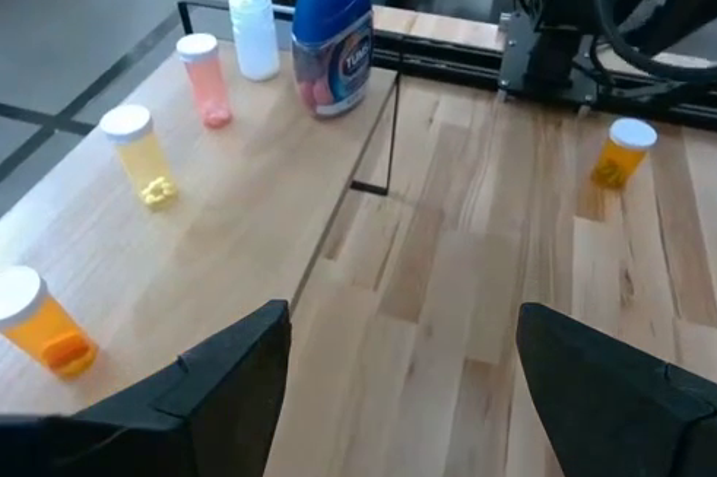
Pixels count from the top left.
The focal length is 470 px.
Can you tell me if the white cap @ (9, 296) is right or left of the yellowish bottle @ (126, 124) in this shot?
Options: left | right
Answer: left
I'm trying to figure out the layout here. Is the pink bottle @ (197, 47) on the left or the right of the white cap @ (9, 296) in the photo?
Options: left | right
Answer: right
If a person carried the pink bottle @ (197, 47) to the white cap @ (9, 296), would they be moving it farther from the camera or closer to the camera?
Options: closer | farther
Answer: closer
Moving the white cap @ (9, 296) toward the yellowish bottle @ (126, 124): up or down, as seen in the picture?
Options: down | up
Answer: up
